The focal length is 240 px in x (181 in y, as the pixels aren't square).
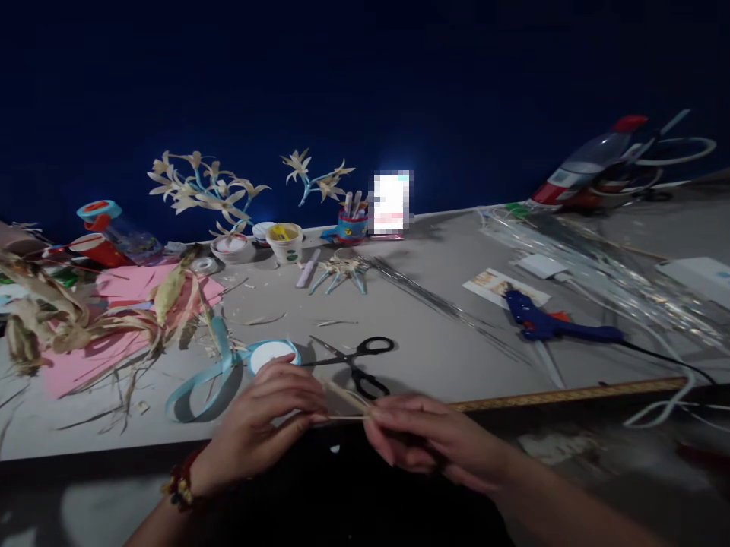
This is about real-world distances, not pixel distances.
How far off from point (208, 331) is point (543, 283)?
1.949ft

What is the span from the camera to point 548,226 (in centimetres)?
63.1

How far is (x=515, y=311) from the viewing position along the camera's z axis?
455 millimetres

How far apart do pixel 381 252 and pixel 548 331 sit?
297mm

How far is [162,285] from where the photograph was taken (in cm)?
37.2

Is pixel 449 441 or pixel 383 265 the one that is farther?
pixel 383 265

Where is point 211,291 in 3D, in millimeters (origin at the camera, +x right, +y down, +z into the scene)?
(-299, 50, 409)

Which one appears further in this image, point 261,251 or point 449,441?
point 261,251

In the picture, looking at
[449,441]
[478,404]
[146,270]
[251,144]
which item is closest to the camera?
[449,441]

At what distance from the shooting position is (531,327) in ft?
1.441

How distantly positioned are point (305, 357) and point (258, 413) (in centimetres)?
16.9

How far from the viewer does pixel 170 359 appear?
0.315 meters

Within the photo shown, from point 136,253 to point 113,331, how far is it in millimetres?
235

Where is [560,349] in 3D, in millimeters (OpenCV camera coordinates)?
(265, 144, 437)

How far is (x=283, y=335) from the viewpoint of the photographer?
0.372 metres

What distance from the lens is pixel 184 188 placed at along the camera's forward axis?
24.3 centimetres

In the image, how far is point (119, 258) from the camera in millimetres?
415

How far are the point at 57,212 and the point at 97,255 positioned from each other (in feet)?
0.527

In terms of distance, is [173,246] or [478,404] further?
[173,246]

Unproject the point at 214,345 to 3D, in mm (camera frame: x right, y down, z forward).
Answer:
(-242, 159, 341)

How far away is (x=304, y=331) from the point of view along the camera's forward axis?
1.258ft

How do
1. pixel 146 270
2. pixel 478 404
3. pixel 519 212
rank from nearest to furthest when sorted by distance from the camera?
pixel 478 404
pixel 146 270
pixel 519 212

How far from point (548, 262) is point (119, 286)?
0.847m
